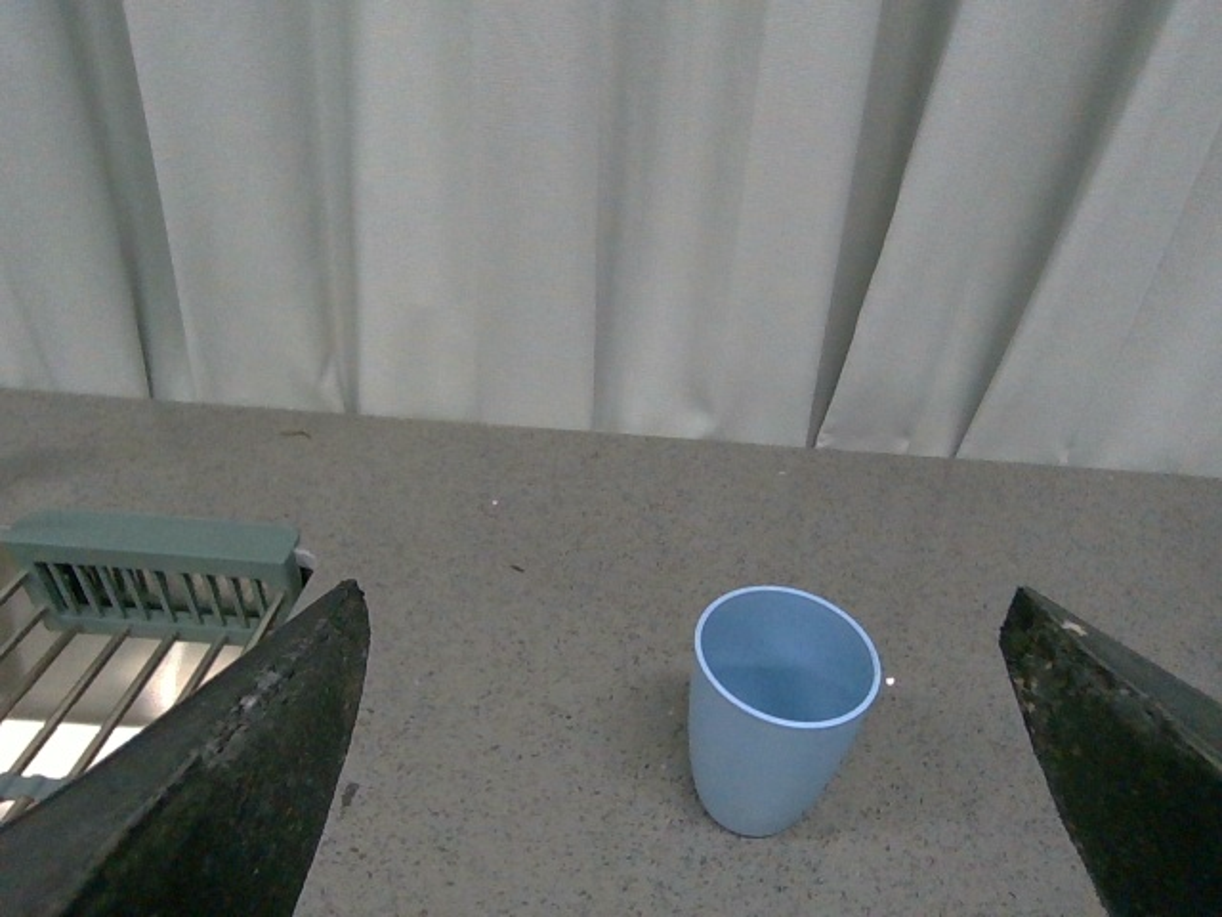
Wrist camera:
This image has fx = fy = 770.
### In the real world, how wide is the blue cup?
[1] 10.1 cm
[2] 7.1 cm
2

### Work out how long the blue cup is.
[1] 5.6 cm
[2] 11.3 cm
2

